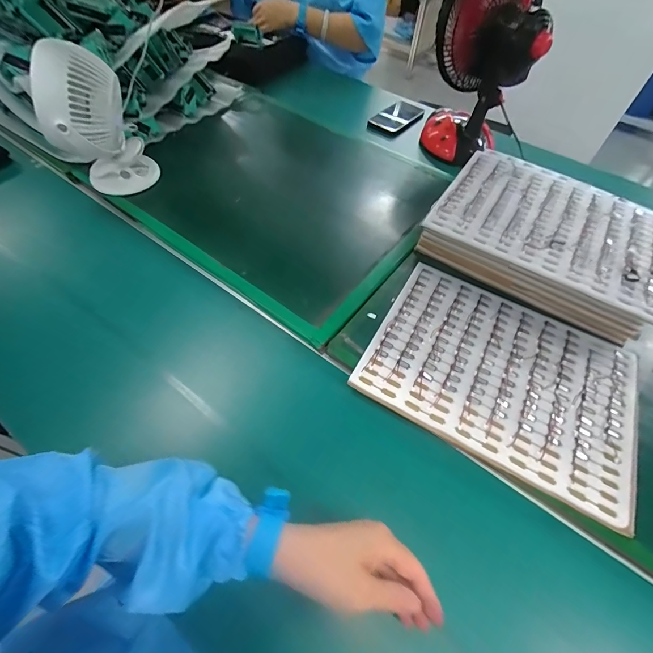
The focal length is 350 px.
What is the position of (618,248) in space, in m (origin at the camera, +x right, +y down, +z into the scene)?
(0.397, -0.106, 0.469)

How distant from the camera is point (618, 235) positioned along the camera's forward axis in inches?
19.07

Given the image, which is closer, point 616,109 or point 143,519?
point 143,519

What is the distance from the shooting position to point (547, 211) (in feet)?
1.659

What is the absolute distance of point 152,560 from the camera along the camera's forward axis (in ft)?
0.837

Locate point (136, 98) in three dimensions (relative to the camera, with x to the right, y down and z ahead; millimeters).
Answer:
(-310, -372, 562)

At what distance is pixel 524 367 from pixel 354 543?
309mm

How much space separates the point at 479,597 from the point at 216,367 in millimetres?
1255

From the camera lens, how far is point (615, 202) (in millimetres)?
535

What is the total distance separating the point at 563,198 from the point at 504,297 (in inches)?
7.01

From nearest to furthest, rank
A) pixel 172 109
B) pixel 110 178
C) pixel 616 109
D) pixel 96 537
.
pixel 96 537 → pixel 110 178 → pixel 172 109 → pixel 616 109

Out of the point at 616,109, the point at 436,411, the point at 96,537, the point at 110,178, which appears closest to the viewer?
the point at 96,537

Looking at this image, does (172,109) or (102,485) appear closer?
(102,485)

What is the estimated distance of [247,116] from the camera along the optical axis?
79.2cm

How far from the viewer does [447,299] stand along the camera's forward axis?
0.498 meters

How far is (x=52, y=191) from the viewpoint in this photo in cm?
69.8

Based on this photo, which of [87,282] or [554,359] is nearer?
[554,359]

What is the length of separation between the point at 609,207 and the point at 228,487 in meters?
0.642

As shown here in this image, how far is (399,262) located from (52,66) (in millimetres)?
502

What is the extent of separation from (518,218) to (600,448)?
0.312m

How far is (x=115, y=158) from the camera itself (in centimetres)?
54.4

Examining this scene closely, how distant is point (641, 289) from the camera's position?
1.407ft

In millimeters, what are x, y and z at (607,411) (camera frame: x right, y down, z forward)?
(338, 102, 415)
